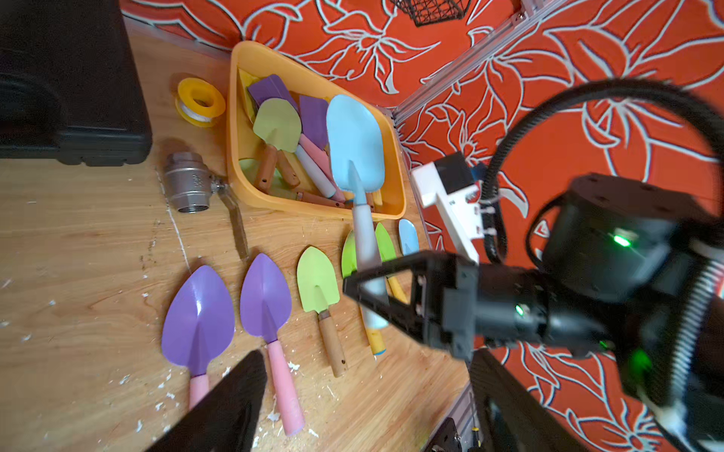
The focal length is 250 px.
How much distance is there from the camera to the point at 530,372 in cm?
63.7

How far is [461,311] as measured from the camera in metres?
0.181

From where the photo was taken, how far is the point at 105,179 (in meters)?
0.280

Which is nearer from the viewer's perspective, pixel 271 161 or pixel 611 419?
pixel 271 161

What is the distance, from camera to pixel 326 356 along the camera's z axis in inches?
15.80

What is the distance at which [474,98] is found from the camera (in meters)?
0.676

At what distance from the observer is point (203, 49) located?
1.360ft

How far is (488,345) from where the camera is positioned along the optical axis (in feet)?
0.667

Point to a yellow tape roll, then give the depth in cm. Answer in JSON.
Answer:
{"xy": [200, 103], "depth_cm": 37.3}

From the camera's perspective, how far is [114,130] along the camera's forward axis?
0.246 meters

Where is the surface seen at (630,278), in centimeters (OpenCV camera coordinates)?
(15.8, 3.4, 15.2)

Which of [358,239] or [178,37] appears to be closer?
[358,239]

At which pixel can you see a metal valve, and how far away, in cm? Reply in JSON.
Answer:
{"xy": [187, 181], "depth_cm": 29.8}

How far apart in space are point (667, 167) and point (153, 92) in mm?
839

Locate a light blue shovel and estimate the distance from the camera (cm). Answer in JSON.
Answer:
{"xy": [354, 144], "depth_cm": 25.2}

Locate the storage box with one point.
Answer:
(235, 118)

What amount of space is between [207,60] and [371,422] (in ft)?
2.012

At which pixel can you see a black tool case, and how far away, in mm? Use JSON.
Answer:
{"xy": [70, 78], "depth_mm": 234}

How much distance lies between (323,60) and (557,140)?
0.539m

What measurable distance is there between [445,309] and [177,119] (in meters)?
0.404

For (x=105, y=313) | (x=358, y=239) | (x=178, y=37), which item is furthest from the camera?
(x=178, y=37)

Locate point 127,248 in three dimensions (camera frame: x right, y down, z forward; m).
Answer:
(-0.261, 0.031, 0.277)
